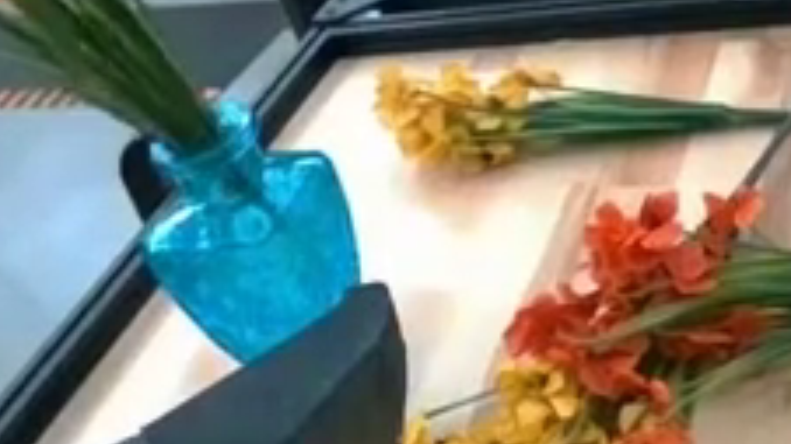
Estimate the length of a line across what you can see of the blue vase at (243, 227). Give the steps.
Real size ≈ 8.5 cm
Endpoints: (162, 281), (331, 169)
Size in the image = √((331 − 162)² + (281 − 169)²) = 203 px
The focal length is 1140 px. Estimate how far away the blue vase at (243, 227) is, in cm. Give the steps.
Depth = focal length × real size ÷ size in the image = 1140 × 8.5 ÷ 203 = 47.7 cm
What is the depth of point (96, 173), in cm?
255.2
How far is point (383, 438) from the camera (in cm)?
9.4
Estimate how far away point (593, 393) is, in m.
0.435
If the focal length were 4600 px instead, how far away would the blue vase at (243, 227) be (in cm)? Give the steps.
Depth = focal length × real size ÷ size in the image = 4600 × 8.5 ÷ 203 = 192.6 cm
